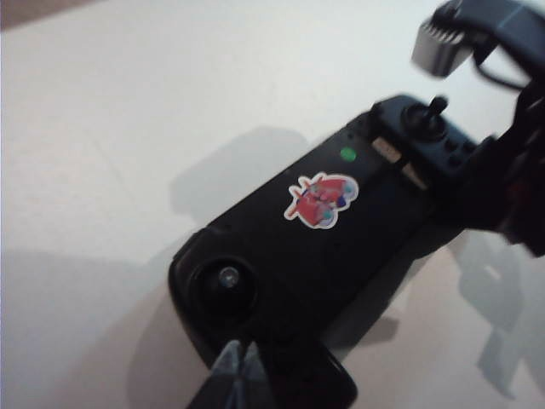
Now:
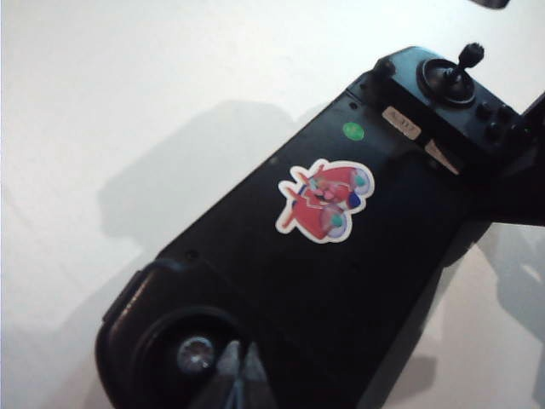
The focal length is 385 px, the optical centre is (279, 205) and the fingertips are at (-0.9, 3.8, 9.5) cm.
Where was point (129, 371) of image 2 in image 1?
[187, 284]
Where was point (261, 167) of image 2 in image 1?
[278, 176]
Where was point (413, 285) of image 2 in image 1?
[376, 261]
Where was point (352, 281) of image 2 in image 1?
[332, 254]
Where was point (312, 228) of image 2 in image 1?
[308, 218]
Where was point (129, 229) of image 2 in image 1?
[188, 210]
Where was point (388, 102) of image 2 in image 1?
[378, 134]
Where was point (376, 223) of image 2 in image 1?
[356, 219]
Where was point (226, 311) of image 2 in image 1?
[246, 260]
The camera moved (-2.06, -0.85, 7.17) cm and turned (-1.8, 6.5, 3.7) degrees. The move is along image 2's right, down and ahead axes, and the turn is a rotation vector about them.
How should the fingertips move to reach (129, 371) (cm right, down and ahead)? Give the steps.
In image 1: (187, 284)
Lens distortion: small
With the camera's turn undone = (187, 284) rotated by (1.8, -6.5, -3.7) degrees = (145, 281)
Shift in y = 281 − 371 = -90 px
Pixels from centre = 281 − 205 = 76 px
Depth = (focal length × move down − pixels from centre × move ahead) / shift = (385 × (-0.85) − 76 × 7.17) / (-90) = (-327.25 − 544.92) / (-90) = -872.17 / (-90) = 9.7 cm
Right of the camera = (x − centre x) × depth / focal length = (129 − 279) × 9.7 / 385 = -3.8 cm
Down from the camera = (y − centre y) × depth / focal length = (371 − 205) × 9.7 / 385 = 4.2 cm
From the fingertips = (right, down, depth) − fingertips = (-3.8, 4.2, 9.7) − (-0.9, 3.8, 9.5) = (-2.9, 0.4, 0.2) cm
Between the fingers? maybe
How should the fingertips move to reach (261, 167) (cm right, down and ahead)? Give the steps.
In image 1: (278, 176)
Lens distortion: small
With the camera's turn undone = (278, 176) rotated by (1.8, -6.5, -3.7) degrees = (232, 165)
Shift in x = 232 − 261 = -29 px
Pixels from centre = 232 − 279 = -47 px
Depth = (focal length × move right − pixels from centre × move ahead) / shift = (385 × (-2.06) − (-47) × 7.17) / (-29) = (-793.1 − (-336.99)) / (-29) = -456.11 / (-29) = 15.7 cm
Right of the camera = (x − centre x) × depth / focal length = (261 − 279) × 15.7 / 385 = -0.7 cm
Down from the camera = (y − centre y) × depth / focal length = (167 − 205) × 15.7 / 385 = -1.5 cm
From the fingertips = (right, down, depth) − fingertips = (-0.7, -1.5, 15.7) − (-0.9, 3.8, 9.5) = (0.2, -5.3, 6.2) cm
Between the fingers? no
